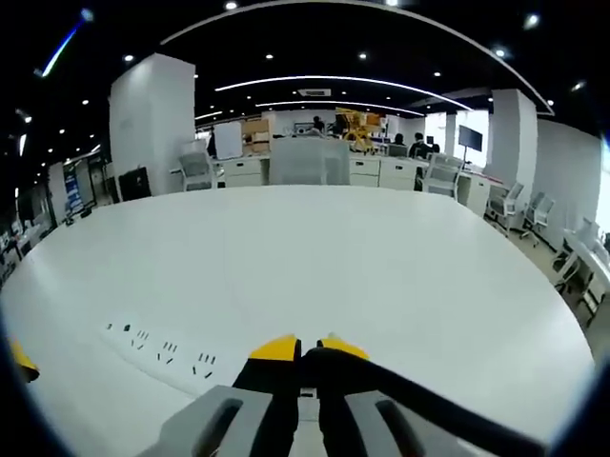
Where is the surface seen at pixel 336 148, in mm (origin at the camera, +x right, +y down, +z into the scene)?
(156, -513, 1004)

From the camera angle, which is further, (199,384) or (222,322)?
(222,322)

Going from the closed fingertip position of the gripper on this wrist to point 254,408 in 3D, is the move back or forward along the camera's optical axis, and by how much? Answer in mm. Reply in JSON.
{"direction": "back", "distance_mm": 74}

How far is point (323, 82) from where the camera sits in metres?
3.868

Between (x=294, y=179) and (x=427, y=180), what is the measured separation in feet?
4.917

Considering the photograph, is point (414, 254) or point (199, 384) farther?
point (414, 254)

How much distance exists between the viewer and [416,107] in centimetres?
448.6

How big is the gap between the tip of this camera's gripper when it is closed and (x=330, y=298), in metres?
0.076

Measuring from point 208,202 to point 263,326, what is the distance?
18.37 inches

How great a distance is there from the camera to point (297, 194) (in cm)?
54.5

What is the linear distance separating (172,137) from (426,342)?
9.973 feet

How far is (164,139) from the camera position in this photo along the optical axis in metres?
1.824

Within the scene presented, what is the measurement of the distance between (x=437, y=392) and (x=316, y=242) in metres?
0.256

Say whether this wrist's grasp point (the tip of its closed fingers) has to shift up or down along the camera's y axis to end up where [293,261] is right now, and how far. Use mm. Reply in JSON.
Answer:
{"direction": "up", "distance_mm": 30}

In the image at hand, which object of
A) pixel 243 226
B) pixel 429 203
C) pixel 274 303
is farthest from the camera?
pixel 429 203

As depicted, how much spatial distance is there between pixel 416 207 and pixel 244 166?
5.849 ft

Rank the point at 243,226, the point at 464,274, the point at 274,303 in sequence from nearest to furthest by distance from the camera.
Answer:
the point at 274,303
the point at 464,274
the point at 243,226

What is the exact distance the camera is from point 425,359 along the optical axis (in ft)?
0.421

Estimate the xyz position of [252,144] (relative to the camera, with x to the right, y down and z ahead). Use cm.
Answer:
(-74.7, -131.2, 239.1)

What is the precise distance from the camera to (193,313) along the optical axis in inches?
6.95

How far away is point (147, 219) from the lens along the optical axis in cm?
43.5

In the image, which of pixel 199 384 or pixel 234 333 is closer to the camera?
pixel 199 384

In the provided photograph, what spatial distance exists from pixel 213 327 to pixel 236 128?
208.3 cm

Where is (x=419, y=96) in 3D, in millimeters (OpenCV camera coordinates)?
(3172, -4150, 3936)

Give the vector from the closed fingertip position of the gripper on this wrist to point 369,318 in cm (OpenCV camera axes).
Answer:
(4.7, 1.7, 4.9)

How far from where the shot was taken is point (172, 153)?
203.1cm

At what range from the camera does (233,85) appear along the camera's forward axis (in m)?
3.421
